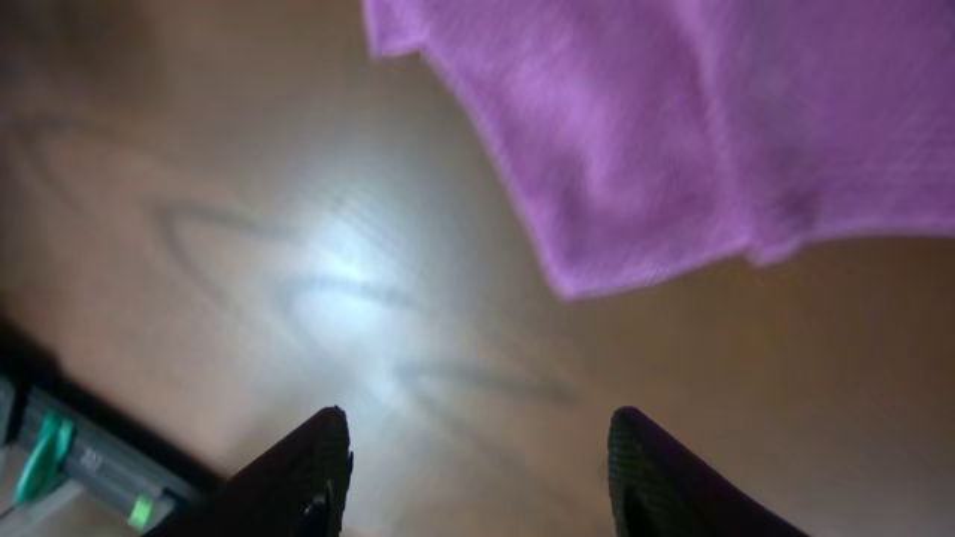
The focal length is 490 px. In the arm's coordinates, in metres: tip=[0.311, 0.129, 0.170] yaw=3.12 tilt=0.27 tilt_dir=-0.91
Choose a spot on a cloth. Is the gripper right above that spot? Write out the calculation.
Cloth: at (711, 129)
Where the gripper would land: (532, 259)
Offset right in the picture ≈ 0.086 m
Offset up in the picture ≈ 0.070 m
Picture right, in the arm's axes = (cos(yaw), sin(yaw)) = (cos(3.12), sin(3.12)) = (-1.000, 0.022)
Picture up, in the arm's axes = (-sin(yaw), cos(yaw)) = (-0.022, -1.000)
Move = offset right × picture right + offset up × picture up = 0.086 × (-1.000, 0.022) + 0.070 × (-0.022, -1.000) = (-0.088, -0.068) m
Goal = tip + move = (0.311, 0.129) + (-0.088, -0.068) = (0.223, 0.061) m
Distance to move = √((-0.088)² + (-0.068)²) = 0.111 m
Lined up (within 0.02 m)? 0.111 ≥ 0.02, so no
